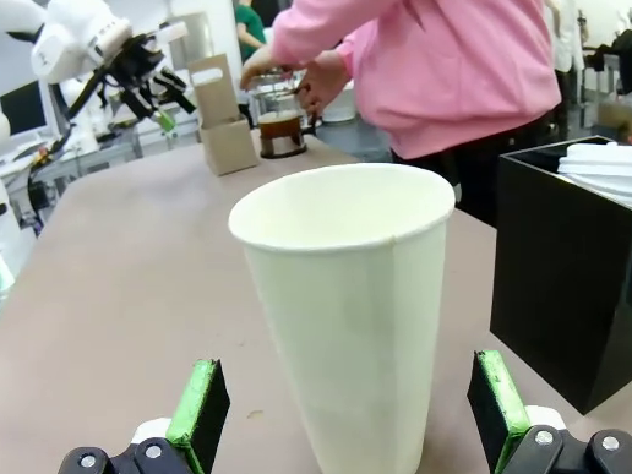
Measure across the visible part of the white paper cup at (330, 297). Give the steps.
Real span: about 14.3 cm
Opposite edges: (312, 445), (347, 165)
Span in the image = sqrt((347 - 312)^2 + (445 - 165)^2) = 282 px
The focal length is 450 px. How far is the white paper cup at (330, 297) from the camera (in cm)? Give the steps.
Depth = focal length * real span / span in the image = 450 * 14.3 / 282 = 22.8 cm
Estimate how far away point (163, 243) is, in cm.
57.7
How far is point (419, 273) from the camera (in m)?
0.151
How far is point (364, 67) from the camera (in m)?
0.696
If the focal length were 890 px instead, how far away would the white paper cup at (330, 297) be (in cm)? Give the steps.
Depth = focal length * real span / span in the image = 890 * 14.3 / 282 = 45.1 cm
